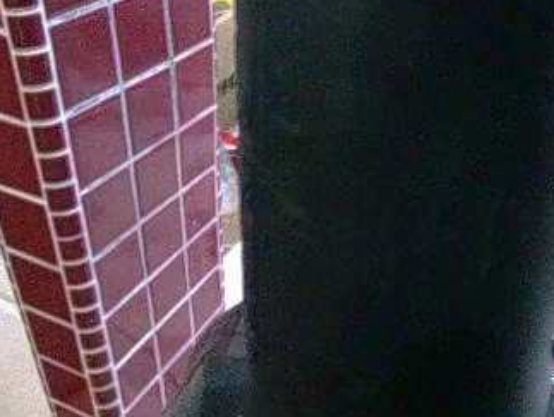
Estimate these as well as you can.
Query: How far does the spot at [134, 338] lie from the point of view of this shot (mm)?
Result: 520 millimeters
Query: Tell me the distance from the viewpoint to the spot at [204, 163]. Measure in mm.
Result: 543 millimeters
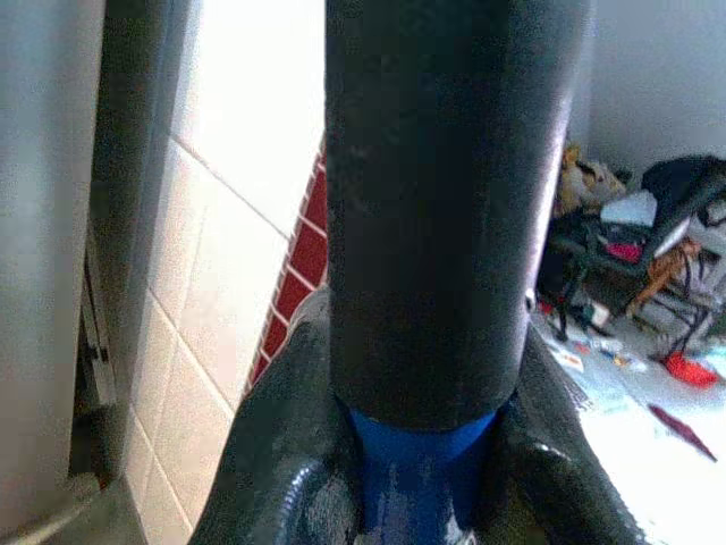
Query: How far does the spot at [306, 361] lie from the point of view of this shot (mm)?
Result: 66 millimeters
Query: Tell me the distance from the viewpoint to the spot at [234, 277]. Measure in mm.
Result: 524 millimeters
